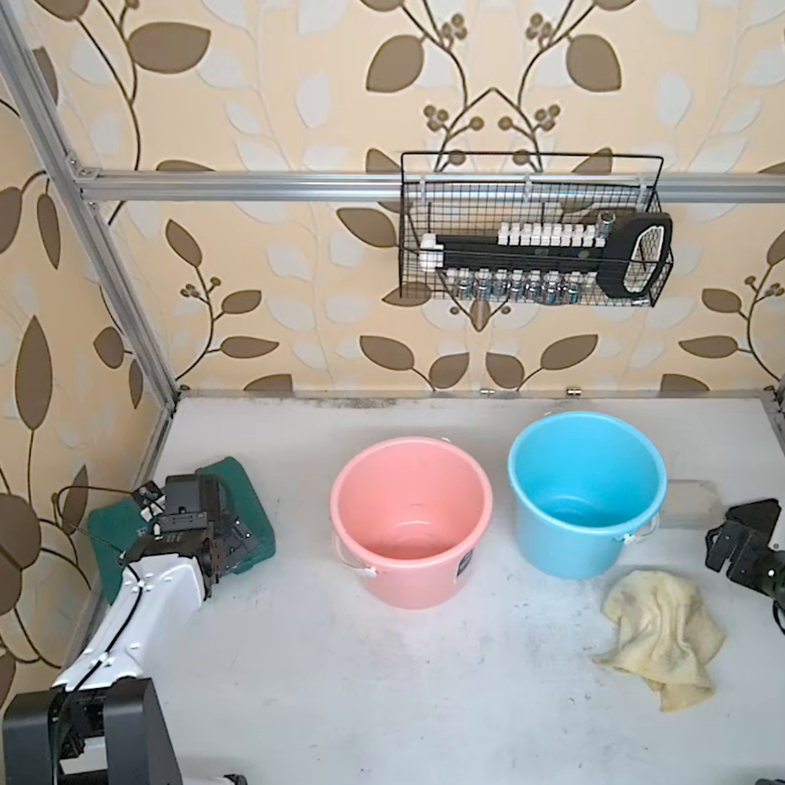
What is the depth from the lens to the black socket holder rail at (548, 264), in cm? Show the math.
Edges: (545, 222), (551, 305)
Physical size ≈ 11.5 cm
Size in the image = sqrt((551 - 545)^2 + (305 - 222)^2) = 83 px
Focal length ≈ 650 px
Depth = focal length * physical size / size in the image = 650 * 11.5 / 83 = 90.1 cm
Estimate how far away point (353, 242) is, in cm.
101.4
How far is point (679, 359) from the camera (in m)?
1.199
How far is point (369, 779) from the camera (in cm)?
81.1
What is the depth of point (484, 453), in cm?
90.6
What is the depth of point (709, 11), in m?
0.782
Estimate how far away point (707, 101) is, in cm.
86.1
